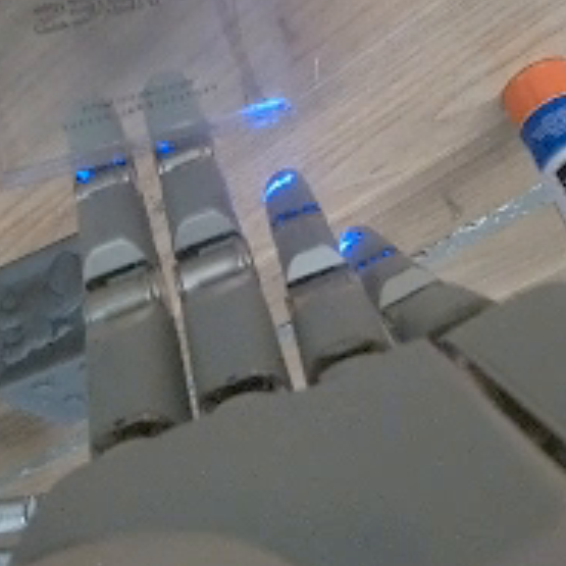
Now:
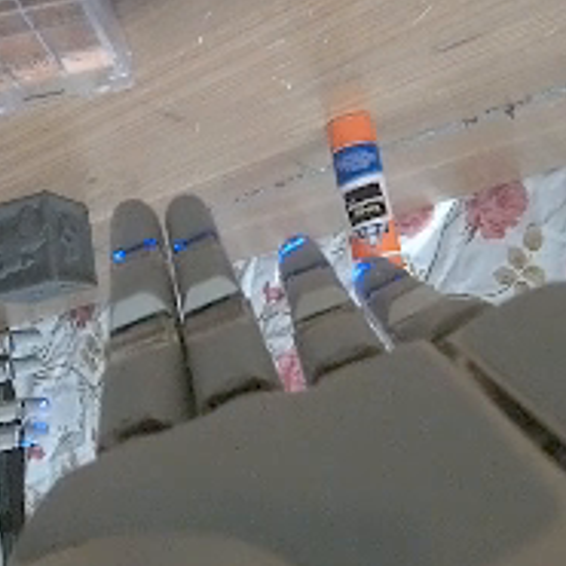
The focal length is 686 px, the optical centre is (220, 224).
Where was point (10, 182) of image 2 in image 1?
[38, 192]
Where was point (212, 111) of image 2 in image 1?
[343, 18]
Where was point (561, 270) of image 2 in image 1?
out of view
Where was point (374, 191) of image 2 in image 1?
out of view
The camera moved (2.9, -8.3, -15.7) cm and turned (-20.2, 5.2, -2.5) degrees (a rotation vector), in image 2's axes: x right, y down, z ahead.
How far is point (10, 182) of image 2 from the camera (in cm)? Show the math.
Match in image 1: (38, 192)
Lens distortion: small
Without the rotation = (38, 192) rotated by (20.2, -5.2, 2.5) degrees = (-43, -81)
Parallax in y = -81 - 182 = -263 px
Pixels from centre = -81 - 224 = -305 px
Depth = (focal length * move down - pixels from centre * move ahead) / parallax = (686 * (-8.3) - (-305) * (-15.7)) / (-263) = (-5693.8 - 4788.5) / (-263) = -10482.3 / (-263) = 39.9 cm
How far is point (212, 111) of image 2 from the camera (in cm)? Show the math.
Match in image 1: (343, 18)
Lens distortion: small, but non-square pixels can throw off triangulation
Estimated depth ≈ 35.1 cm
